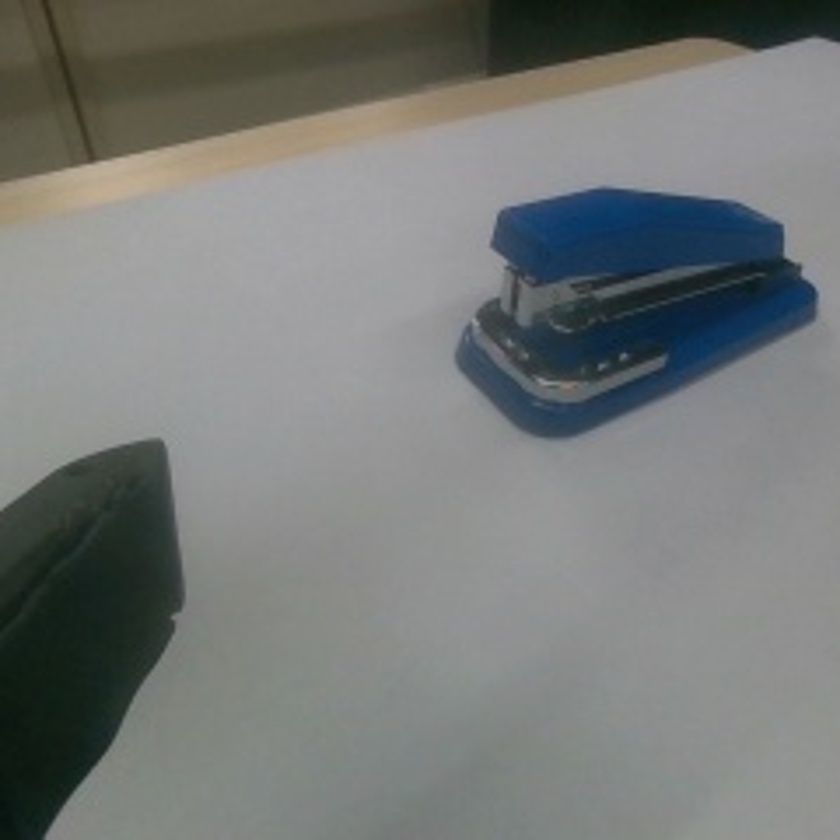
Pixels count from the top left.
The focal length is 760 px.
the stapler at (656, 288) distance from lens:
24.8 centimeters
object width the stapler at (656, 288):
6.9 centimeters
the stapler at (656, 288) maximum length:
11.6 centimeters
